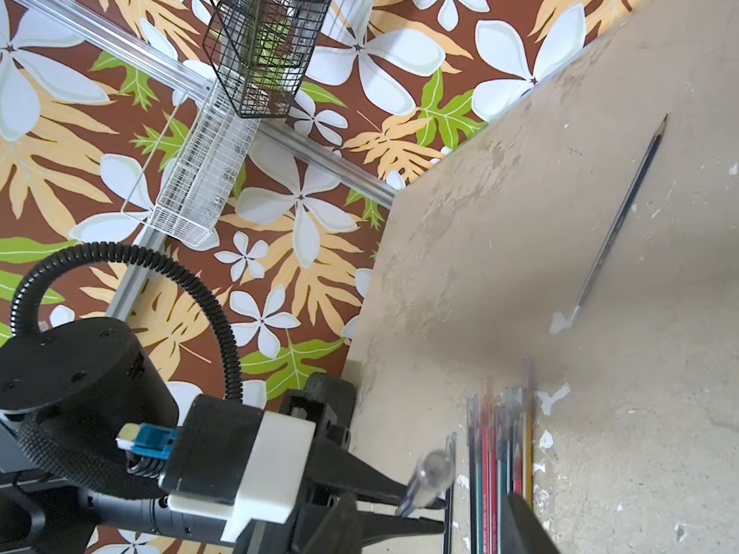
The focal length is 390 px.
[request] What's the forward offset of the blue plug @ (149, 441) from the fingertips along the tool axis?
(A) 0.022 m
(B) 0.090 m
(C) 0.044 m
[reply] C
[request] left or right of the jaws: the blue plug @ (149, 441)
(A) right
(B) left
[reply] B
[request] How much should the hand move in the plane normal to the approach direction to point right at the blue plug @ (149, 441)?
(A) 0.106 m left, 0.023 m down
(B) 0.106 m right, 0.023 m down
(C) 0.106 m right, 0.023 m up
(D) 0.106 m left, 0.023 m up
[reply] A
